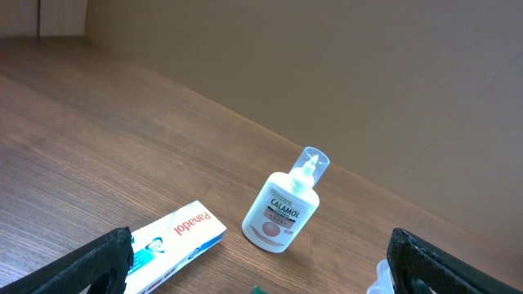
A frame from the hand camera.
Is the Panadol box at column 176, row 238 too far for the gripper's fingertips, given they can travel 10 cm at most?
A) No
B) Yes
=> B)
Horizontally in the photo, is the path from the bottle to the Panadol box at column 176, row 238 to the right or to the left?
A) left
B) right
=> A)
